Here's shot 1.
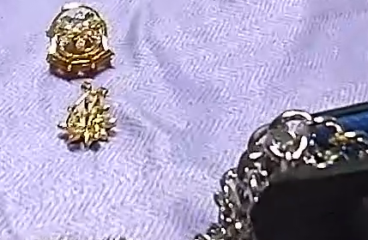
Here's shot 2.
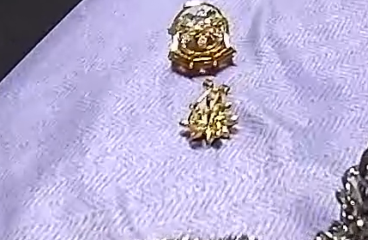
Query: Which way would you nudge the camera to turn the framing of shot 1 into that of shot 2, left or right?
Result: left
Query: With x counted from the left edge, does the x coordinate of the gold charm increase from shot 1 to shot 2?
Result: yes
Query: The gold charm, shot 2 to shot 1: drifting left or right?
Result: left
